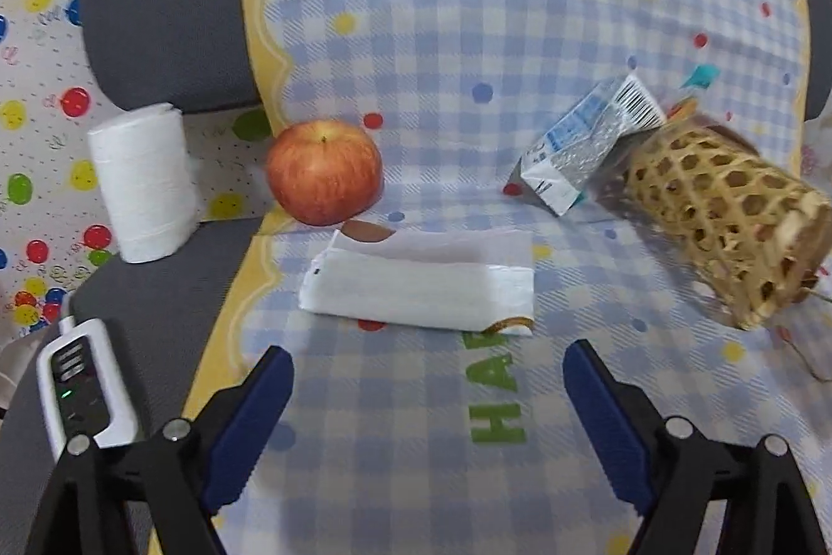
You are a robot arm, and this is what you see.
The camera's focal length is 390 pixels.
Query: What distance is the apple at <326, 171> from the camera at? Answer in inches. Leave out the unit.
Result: 9.3
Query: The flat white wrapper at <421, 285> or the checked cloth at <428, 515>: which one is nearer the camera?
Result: checked cloth
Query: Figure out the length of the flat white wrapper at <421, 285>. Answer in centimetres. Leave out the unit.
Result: 13.1
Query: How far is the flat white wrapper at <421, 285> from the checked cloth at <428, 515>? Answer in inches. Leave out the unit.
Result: 4.8
